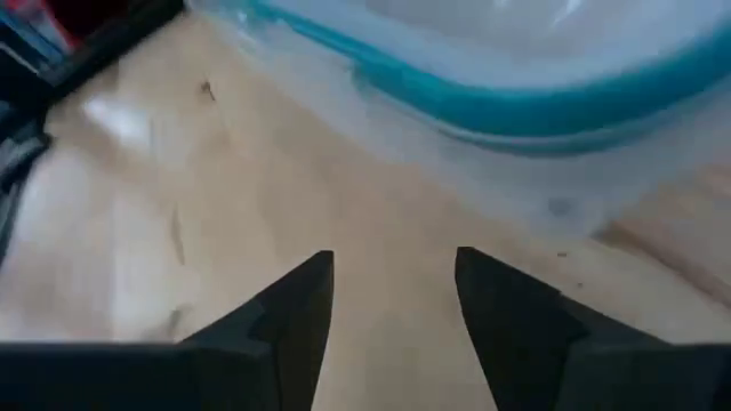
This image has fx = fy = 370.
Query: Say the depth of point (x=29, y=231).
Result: 273 millimeters.
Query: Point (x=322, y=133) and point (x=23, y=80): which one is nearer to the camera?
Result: Point (x=322, y=133).
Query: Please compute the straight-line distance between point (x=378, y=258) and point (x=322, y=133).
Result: 89 millimeters.
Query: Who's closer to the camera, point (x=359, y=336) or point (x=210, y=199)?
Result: Point (x=359, y=336).
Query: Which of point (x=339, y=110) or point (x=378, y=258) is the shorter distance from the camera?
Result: Point (x=378, y=258).
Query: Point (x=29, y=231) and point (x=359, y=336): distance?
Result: 291 millimeters.
